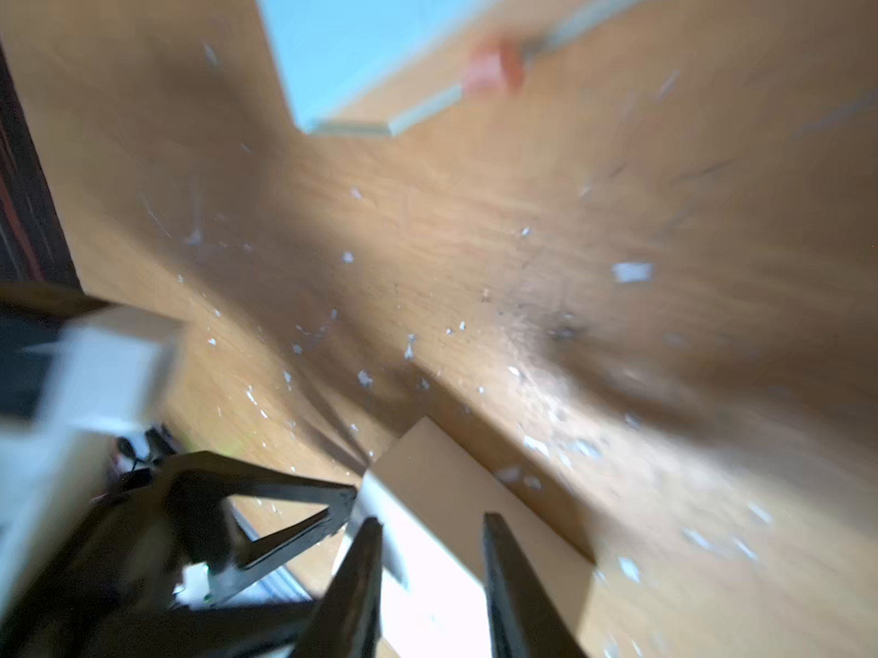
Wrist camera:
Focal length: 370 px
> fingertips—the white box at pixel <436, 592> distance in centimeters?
4.1
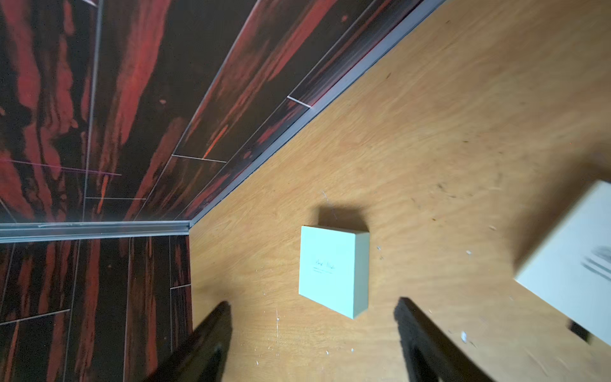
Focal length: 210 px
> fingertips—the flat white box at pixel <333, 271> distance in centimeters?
18.0
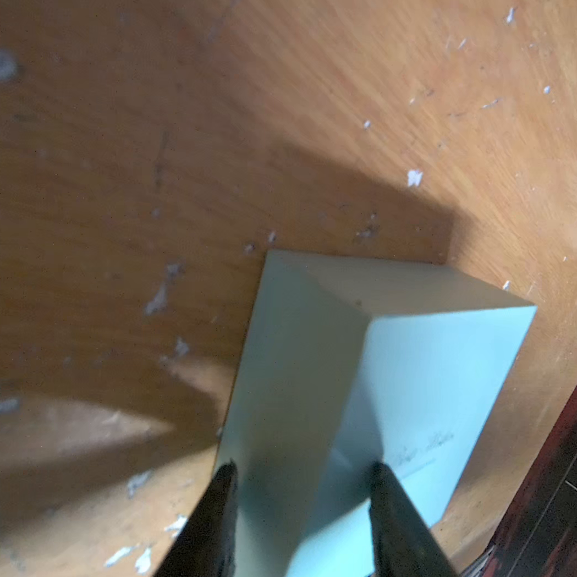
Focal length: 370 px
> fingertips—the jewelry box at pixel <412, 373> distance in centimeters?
4.1
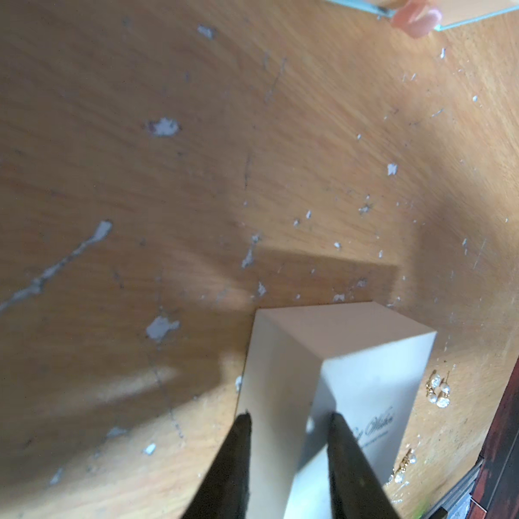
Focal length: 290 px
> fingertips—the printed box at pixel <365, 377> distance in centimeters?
3.2
